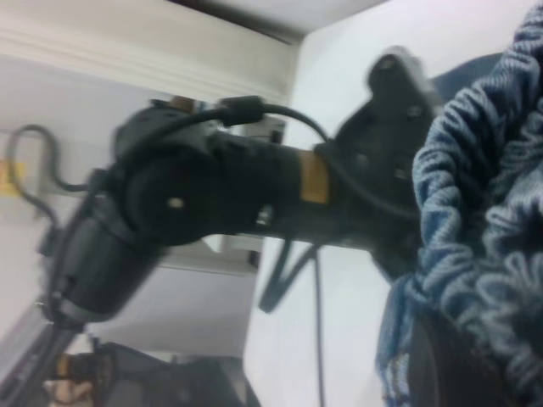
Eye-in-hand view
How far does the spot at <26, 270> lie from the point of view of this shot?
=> 286.2 centimeters
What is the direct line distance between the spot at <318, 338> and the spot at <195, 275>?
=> 241.1 centimeters
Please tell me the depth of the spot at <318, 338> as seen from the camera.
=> 62.6 centimeters
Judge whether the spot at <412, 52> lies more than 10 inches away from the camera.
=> yes
